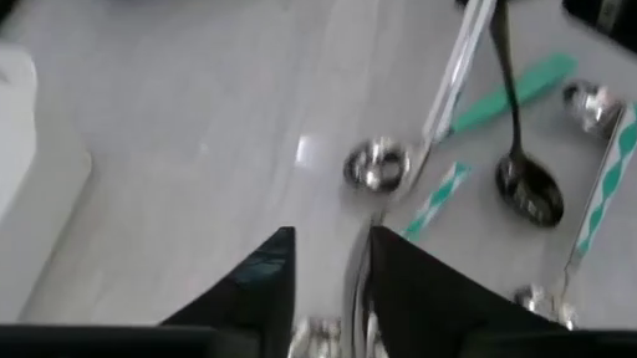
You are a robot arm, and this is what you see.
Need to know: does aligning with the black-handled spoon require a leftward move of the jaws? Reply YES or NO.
NO
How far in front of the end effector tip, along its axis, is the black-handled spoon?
Approximately 12.2 cm
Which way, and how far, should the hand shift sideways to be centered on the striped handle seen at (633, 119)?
Right: 21.2 cm
